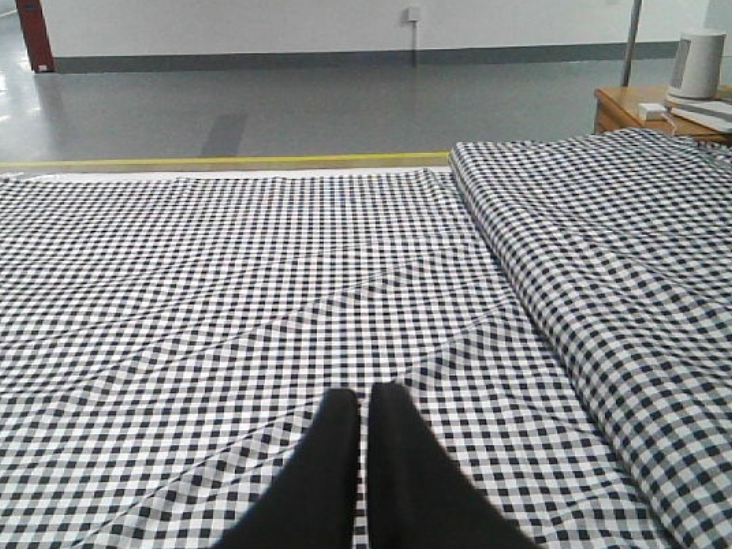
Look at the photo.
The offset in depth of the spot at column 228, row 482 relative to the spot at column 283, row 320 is -0.265m.
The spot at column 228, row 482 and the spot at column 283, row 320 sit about 0.304m from each other.
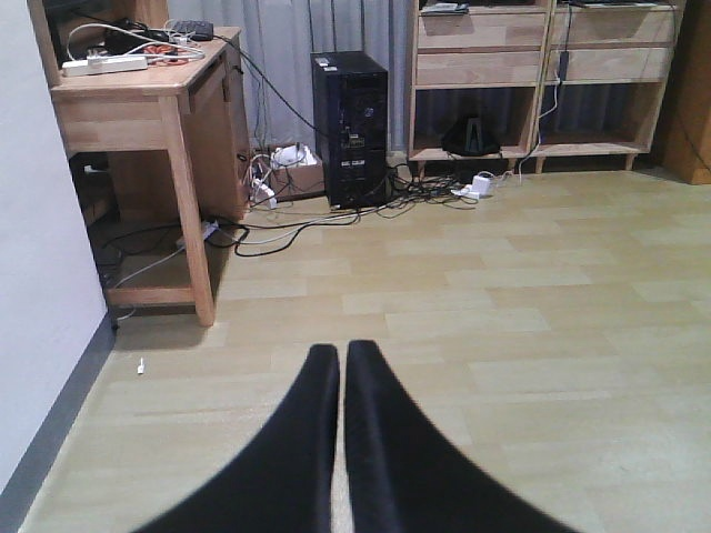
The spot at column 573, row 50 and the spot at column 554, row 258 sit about 1.042m from each other.
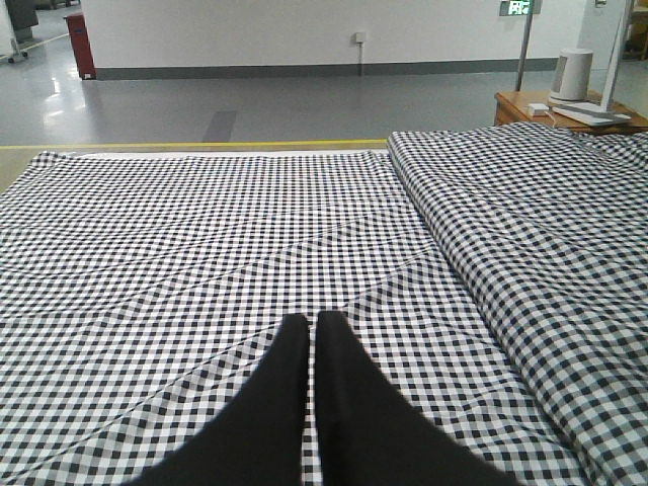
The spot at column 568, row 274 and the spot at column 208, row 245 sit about 0.654m from each other.
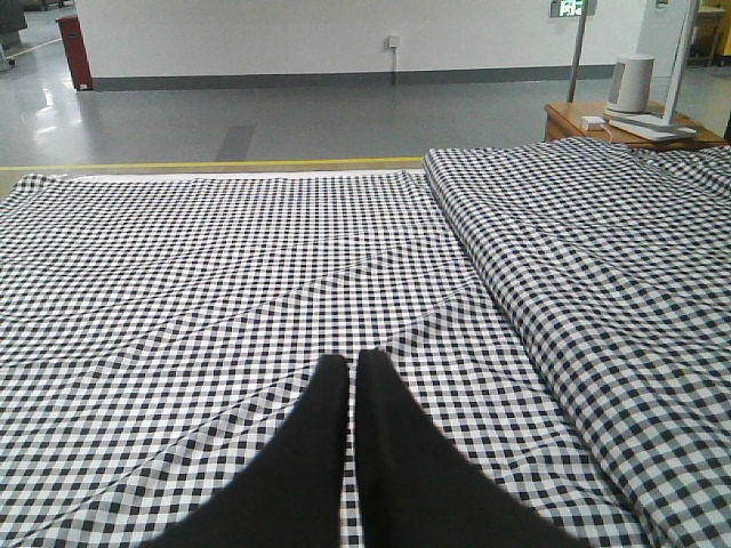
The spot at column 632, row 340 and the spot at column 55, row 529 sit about 0.671m from each other.
